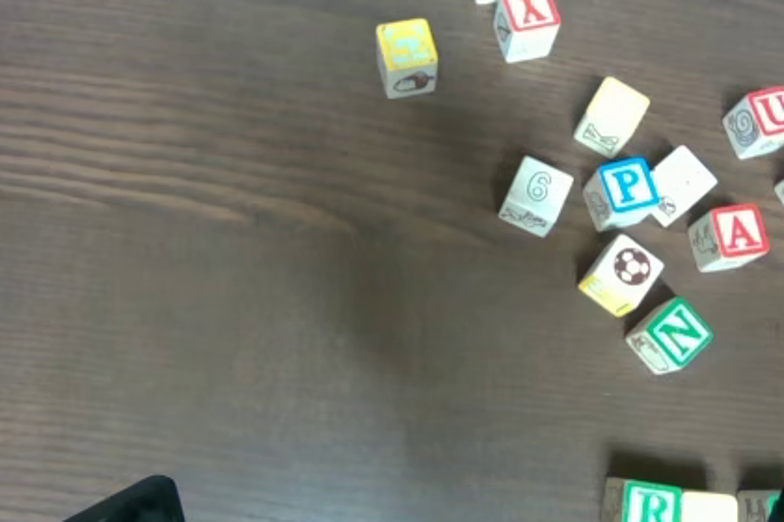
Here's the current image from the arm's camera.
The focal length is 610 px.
(1) If one arm comes in from the left edge of the photo and another from the right, which arm is farther from the green-lettered stray cube at 643,506, left or right?
Options: right | left
Solution: left
(2) Sweeping the yellow-faced cube at 406,54 farther from the red-lettered cube at 730,237: fingers go on which side of the yellow-faced cube at 406,54, left or right, in the camera view?
Options: right | left
Solution: right
(3) Were the wrist camera rolled upside down about its lens axis, would the yellow-faced cube at 406,54 show up to the right or left of the red-lettered cube at 730,237?
Options: left | right
Solution: right
(4) If a gradient fades the image to black at its bottom edge, which of the red-lettered cube at 730,237 or the yellow-faced cube at 406,54 would be dimmed more?
Options: the yellow-faced cube | the red-lettered cube
Solution: the red-lettered cube
